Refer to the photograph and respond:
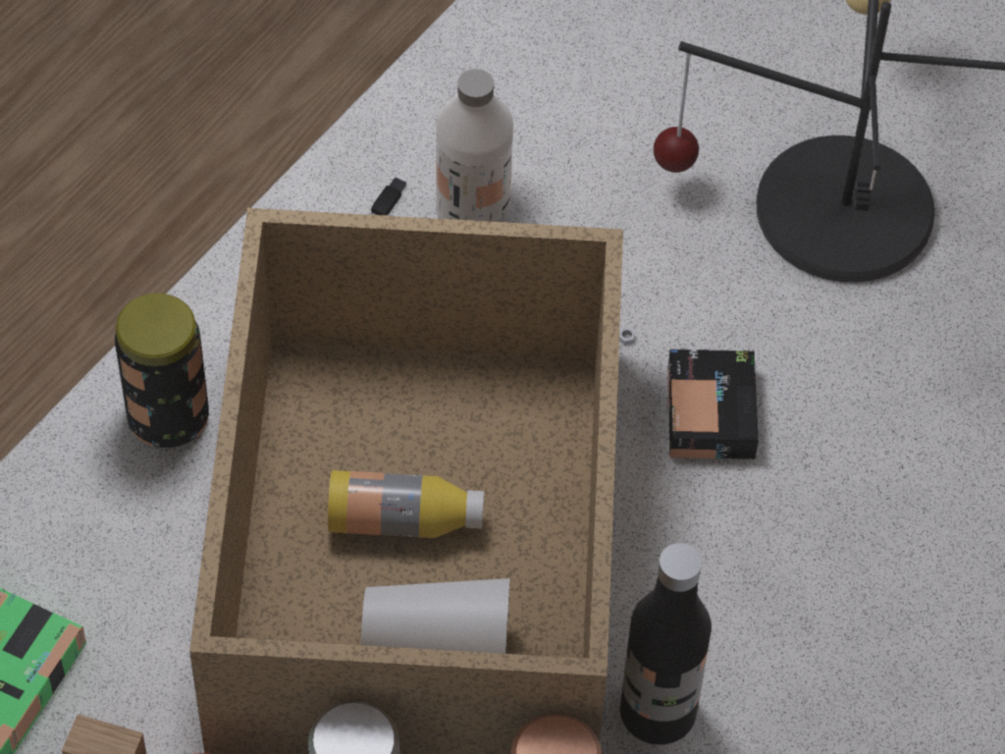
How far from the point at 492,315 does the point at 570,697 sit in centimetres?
40.1

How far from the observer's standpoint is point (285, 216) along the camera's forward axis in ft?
7.333

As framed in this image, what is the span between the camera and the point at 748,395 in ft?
7.614

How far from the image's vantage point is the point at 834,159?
247.9cm

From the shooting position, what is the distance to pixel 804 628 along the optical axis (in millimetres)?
2232

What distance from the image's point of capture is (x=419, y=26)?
132.69 inches

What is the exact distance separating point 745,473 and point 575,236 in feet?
0.825

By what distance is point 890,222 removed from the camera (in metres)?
2.441

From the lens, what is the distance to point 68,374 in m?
3.081

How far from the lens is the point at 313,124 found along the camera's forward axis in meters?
3.284

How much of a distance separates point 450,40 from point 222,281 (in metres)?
0.335

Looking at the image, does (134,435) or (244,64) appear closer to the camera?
(134,435)

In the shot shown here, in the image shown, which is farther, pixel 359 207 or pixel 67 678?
pixel 359 207

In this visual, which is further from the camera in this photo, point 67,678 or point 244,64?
point 244,64

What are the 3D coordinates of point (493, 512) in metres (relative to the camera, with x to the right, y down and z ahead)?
(-0.008, 0.110, 2.282)

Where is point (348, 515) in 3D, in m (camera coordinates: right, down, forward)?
(-0.122, 0.110, 2.232)

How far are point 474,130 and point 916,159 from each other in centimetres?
42.6
